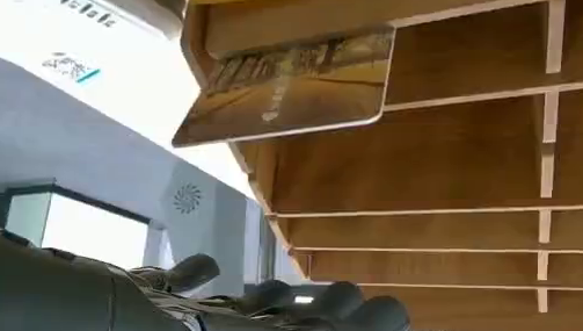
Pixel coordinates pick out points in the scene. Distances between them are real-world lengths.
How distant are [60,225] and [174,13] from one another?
3422mm

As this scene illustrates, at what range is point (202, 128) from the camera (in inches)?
5.14

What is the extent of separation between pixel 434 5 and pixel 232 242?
4.509 feet

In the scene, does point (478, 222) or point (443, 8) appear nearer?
point (443, 8)

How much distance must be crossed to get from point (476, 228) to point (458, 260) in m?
0.03

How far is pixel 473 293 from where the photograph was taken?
0.792 ft

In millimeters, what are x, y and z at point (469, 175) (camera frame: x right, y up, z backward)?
(66, -4, -188)

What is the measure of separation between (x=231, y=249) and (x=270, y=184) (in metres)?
1.27

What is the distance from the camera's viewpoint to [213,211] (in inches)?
55.01

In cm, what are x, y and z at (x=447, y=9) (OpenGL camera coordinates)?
(4.0, 4.0, -13.0)

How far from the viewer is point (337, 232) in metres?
0.22

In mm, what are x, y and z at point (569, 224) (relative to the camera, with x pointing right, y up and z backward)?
(104, -22, -190)

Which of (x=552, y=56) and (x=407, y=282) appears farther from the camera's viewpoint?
(x=407, y=282)

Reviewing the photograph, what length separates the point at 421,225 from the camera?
211 mm

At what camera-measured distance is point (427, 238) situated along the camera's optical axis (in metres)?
0.21

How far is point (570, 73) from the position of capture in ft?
0.45

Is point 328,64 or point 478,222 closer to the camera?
point 328,64

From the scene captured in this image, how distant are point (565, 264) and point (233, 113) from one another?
15.7 cm

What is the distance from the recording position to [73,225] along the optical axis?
3.36 m

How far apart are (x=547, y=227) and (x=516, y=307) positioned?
0.07m

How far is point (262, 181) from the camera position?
0.20 m
